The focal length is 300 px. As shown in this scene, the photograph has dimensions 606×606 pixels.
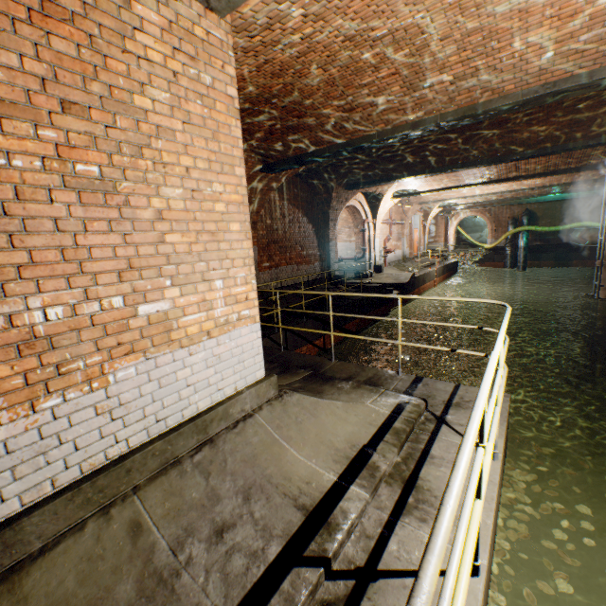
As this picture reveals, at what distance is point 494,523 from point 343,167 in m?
10.3

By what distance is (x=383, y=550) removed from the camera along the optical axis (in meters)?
2.17

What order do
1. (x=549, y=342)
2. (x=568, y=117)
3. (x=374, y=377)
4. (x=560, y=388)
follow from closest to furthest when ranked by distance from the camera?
1. (x=374, y=377)
2. (x=568, y=117)
3. (x=560, y=388)
4. (x=549, y=342)

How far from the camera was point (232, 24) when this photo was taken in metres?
3.20

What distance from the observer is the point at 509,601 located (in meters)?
5.91

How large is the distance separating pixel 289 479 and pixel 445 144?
9623mm

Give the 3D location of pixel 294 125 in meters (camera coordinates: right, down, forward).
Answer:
(-0.17, -3.76, 6.42)

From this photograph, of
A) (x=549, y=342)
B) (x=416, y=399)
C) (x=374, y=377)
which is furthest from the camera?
(x=549, y=342)

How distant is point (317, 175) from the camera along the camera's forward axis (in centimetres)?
1138

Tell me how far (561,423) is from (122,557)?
1524cm

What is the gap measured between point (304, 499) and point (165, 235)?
246 centimetres

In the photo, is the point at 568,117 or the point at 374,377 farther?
the point at 568,117

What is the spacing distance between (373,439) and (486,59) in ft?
18.0

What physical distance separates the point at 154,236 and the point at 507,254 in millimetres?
32178

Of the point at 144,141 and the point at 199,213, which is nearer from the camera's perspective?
the point at 144,141

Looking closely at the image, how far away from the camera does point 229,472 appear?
2.60m

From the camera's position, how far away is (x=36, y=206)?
6.04ft

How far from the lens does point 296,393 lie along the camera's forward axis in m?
3.66

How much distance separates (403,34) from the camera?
3938 mm

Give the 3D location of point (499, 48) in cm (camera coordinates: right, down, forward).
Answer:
(274, -355, 423)

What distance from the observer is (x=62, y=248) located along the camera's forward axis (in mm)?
1958

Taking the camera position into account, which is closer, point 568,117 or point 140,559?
point 140,559

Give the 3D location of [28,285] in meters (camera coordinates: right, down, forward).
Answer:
(-1.66, -0.11, 1.83)
